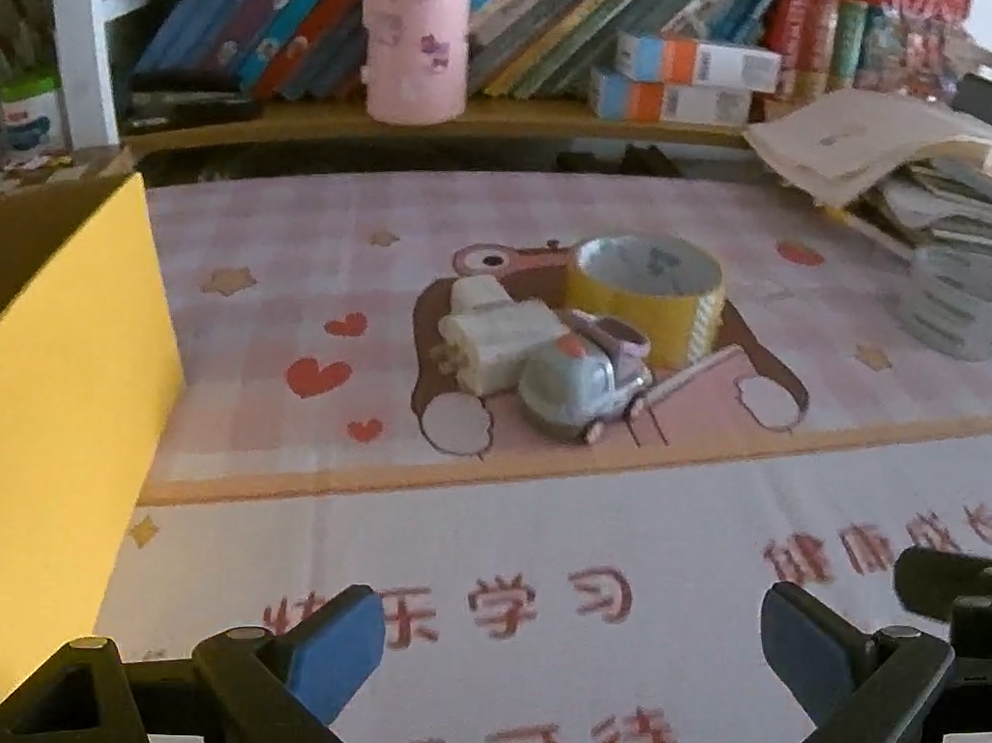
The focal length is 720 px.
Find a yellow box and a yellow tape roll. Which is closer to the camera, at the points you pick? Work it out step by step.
Yellow box: at (7, 411), depth: about 17.2 cm
Yellow tape roll: at (647, 298), depth: about 36.3 cm
Comparison: 17.2 < 36.3
Closer: yellow box
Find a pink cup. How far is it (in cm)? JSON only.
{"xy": [418, 29], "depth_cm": 50.7}
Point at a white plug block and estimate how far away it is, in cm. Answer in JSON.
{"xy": [487, 338], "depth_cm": 34.5}
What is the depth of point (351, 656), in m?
0.114
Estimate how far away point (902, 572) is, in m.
0.182
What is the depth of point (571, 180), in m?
0.591
